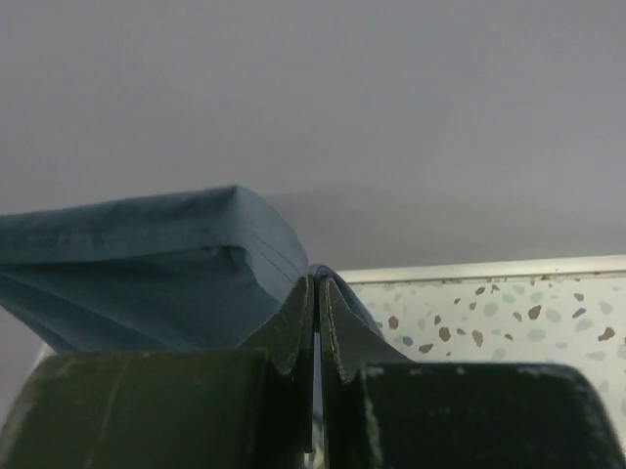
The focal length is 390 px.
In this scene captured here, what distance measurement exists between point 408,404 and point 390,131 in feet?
1.044

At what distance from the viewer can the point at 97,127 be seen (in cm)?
37.5

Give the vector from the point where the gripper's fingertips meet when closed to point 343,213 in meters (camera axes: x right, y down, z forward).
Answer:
(0.028, -0.050, 0.306)

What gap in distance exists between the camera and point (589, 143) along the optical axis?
1.009 feet

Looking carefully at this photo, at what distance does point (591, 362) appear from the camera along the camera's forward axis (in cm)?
42.4

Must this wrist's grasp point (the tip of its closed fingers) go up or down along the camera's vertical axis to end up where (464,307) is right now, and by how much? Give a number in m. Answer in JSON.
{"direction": "down", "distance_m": 0.071}

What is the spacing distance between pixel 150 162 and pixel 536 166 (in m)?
0.386

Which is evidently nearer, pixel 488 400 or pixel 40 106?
pixel 488 400

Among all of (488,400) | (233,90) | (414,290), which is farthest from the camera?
(414,290)

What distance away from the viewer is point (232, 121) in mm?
342

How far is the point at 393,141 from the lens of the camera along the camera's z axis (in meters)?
0.337

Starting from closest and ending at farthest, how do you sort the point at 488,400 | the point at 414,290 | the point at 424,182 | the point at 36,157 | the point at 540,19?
the point at 488,400 < the point at 540,19 < the point at 424,182 < the point at 36,157 < the point at 414,290

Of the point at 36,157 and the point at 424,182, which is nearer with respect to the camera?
the point at 424,182

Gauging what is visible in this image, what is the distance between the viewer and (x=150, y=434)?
0.029 m

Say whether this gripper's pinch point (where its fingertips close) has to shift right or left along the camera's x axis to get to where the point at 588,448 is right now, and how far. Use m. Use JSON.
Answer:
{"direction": "right", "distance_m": 0.022}

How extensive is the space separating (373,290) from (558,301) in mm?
239

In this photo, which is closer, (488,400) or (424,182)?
(488,400)

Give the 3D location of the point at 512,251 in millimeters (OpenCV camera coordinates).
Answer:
(242, 14, 484)

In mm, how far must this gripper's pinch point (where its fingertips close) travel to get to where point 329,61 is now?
192

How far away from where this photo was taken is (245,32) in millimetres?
262

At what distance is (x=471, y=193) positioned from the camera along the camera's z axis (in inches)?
15.29

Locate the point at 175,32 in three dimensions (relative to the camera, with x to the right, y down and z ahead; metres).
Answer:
(-0.103, -0.147, 0.269)

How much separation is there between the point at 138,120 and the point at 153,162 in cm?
6.6

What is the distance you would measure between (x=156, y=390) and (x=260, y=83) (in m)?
0.302

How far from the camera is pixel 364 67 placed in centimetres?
27.4

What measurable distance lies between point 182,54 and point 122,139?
145 millimetres

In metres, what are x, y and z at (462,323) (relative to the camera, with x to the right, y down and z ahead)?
(0.184, 0.109, 0.500)
